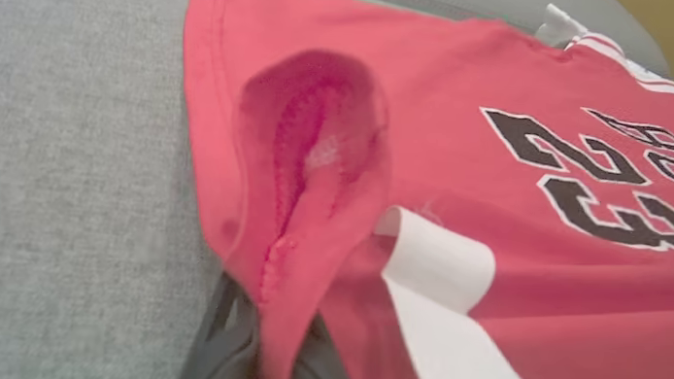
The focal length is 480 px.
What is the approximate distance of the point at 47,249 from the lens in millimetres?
112

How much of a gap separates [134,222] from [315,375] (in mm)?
81

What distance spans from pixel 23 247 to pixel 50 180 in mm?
24

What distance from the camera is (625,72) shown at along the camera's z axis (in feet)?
1.22

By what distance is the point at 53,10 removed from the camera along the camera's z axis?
0.611ft

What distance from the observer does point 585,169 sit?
0.23 meters

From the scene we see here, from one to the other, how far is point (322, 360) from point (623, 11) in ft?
2.66

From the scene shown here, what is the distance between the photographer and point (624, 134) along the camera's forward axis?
288mm

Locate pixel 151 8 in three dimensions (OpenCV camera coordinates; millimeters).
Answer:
(-85, -84, 214)

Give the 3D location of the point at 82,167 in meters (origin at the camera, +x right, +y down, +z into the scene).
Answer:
(-0.076, -0.007, 0.133)

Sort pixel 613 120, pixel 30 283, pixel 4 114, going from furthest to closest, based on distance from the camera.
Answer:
pixel 613 120, pixel 4 114, pixel 30 283

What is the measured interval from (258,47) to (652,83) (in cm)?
30.9

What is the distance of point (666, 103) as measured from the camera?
357 millimetres

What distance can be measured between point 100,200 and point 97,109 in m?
0.04

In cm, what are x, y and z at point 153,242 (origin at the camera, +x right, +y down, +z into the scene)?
(-5.1, 1.5, 12.6)

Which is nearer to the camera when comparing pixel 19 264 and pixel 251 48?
pixel 19 264

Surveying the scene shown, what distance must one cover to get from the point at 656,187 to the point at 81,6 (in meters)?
0.28

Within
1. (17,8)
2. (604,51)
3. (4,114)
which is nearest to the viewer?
(4,114)

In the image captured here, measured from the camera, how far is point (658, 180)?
0.26 metres

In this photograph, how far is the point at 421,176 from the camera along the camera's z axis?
0.603ft

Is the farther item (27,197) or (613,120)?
(613,120)

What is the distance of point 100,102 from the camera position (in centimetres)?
15.5

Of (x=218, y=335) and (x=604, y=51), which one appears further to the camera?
(x=604, y=51)
